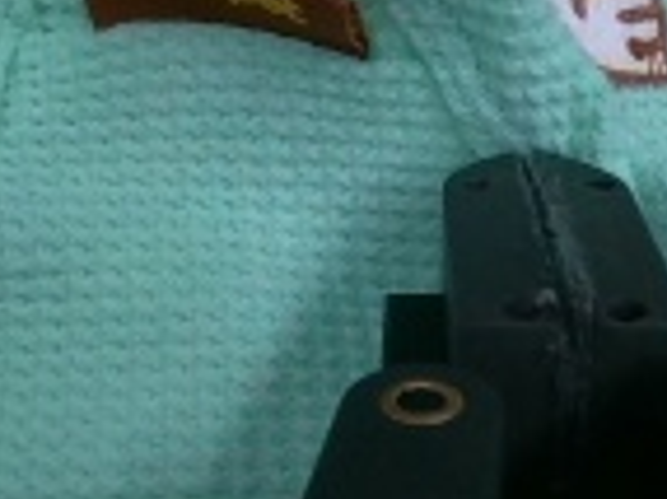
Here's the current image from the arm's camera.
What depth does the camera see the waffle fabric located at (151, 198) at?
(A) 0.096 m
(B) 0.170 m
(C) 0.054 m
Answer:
A
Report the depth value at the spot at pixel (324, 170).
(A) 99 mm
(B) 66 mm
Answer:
A
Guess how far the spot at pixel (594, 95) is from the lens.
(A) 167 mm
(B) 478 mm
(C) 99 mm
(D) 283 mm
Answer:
C
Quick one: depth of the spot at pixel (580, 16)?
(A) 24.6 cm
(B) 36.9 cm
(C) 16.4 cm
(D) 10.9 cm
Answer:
D
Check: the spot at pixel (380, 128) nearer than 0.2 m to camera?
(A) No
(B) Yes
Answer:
B
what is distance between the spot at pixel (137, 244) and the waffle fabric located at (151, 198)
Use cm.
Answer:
0.5 cm
